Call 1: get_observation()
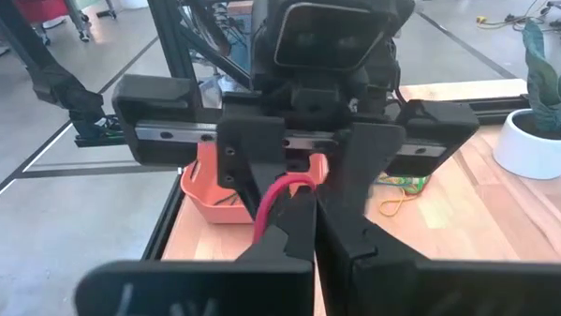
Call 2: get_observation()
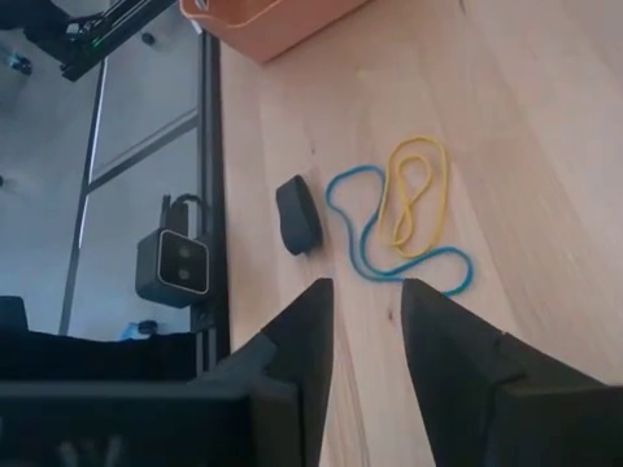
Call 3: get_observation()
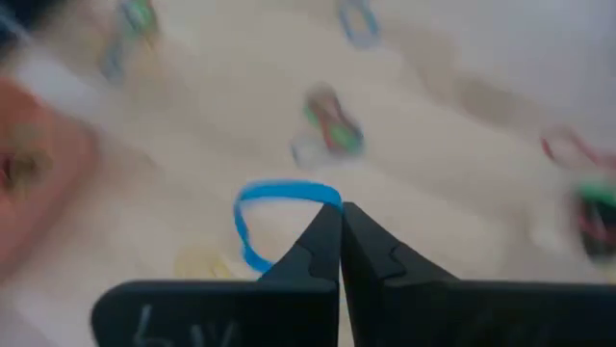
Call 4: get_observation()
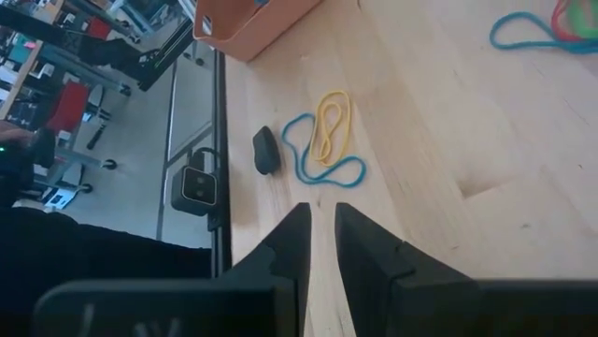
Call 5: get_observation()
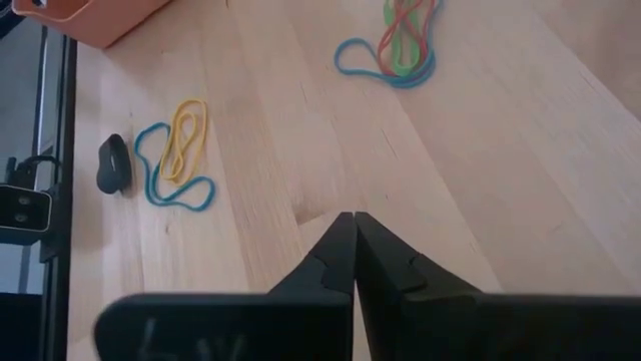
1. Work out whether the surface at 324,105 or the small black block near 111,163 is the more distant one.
The small black block near 111,163
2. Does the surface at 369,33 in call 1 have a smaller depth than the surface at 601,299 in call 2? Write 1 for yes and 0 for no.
1
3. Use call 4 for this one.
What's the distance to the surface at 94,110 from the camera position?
389.4 cm
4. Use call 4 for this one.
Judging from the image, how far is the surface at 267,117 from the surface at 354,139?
13.9 cm
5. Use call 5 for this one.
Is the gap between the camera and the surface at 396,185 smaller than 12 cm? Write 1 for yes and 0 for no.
0
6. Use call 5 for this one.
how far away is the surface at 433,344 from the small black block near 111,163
32.4 cm
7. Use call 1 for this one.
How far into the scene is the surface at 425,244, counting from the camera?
40.9 cm
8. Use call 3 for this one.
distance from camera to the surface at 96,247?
31.4 cm
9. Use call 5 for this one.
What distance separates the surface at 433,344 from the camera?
4.8 cm
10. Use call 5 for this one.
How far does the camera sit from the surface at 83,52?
42.4 cm
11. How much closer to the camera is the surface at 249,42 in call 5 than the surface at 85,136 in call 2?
239.4 cm
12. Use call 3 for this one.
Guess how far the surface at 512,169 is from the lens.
29.3 cm
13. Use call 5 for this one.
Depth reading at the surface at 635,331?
3.4 cm
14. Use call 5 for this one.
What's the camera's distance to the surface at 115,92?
36.1 cm
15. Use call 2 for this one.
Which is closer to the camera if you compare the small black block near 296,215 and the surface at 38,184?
The small black block near 296,215
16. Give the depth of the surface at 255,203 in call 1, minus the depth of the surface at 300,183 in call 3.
-15.7 cm
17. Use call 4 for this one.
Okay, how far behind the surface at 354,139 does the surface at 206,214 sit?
9.2 cm
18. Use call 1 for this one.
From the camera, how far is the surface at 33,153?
227.5 cm
